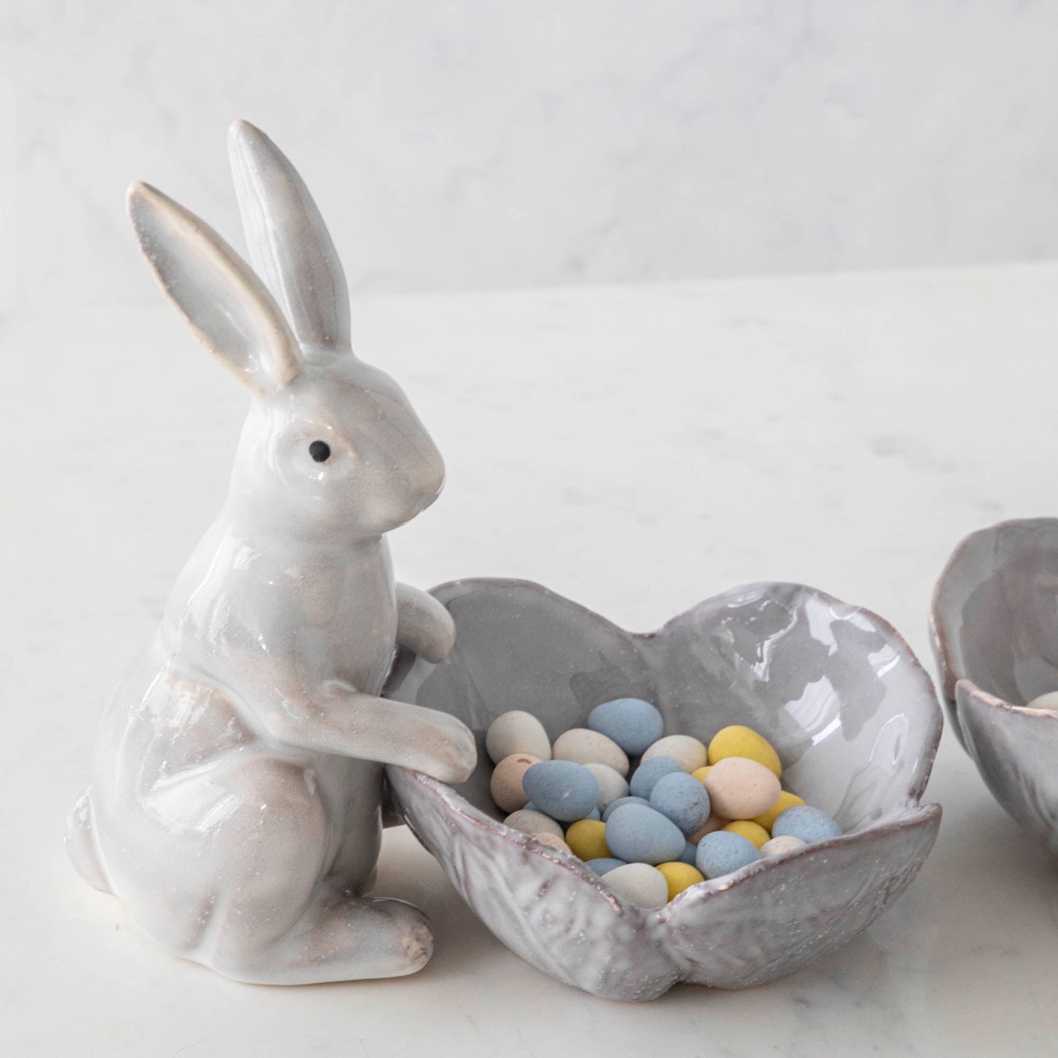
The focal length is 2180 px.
range to the flower shaped bowl at (x=700, y=690) ... 67.3 centimeters
Euclidean distance the flower shaped bowl at (x=700, y=690) to the speckled candy egg at (x=740, y=787) ... 5.7 centimeters
distance from camera to point (x=970, y=570) ... 67.6 centimeters
the speckled candy egg at (x=740, y=787) depth from viewpoint ... 62.1 centimeters
the pile of candy eggs range from camera ... 63.5 centimeters
point (x=302, y=904) z distance from camera ... 58.2 centimeters
